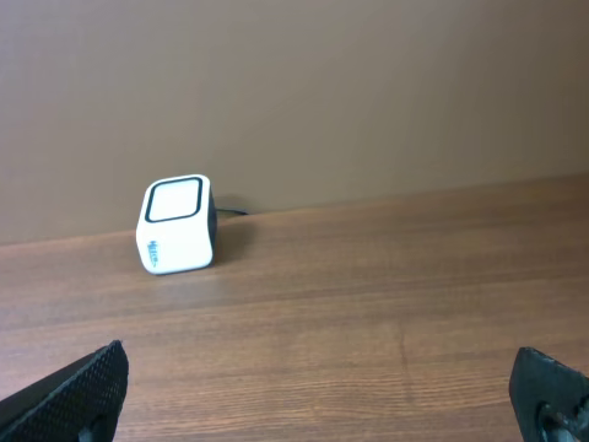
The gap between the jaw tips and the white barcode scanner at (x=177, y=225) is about 43 cm.
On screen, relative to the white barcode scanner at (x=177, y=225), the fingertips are lower.
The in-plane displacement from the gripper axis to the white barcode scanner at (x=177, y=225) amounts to 18 cm left and 14 cm down.
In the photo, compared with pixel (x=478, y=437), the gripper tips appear higher.
